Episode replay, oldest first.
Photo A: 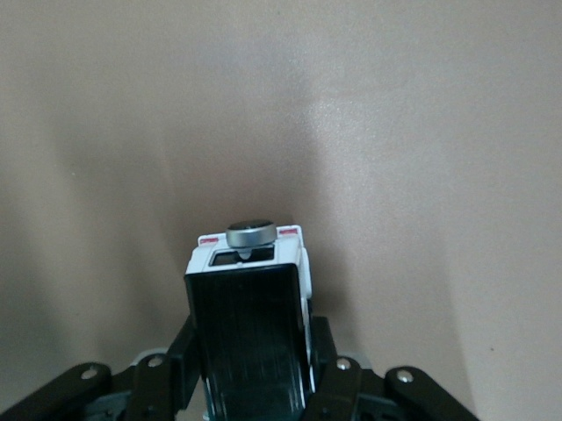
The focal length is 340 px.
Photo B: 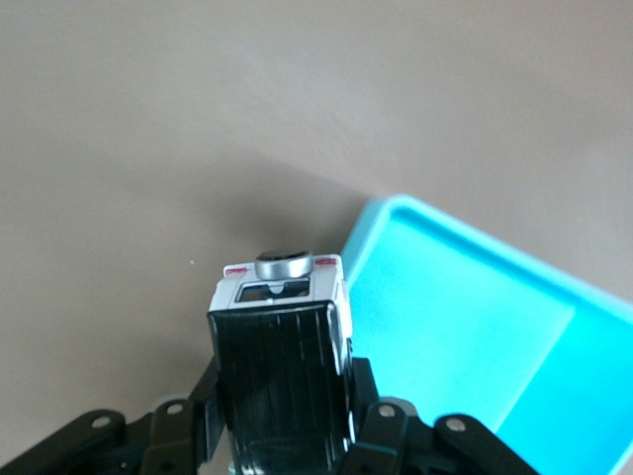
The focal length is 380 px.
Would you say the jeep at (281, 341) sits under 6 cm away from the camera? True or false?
false
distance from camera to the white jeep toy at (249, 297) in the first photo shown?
12.8 cm
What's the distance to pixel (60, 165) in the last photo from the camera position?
31.3 cm
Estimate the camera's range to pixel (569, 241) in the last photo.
33.8 cm
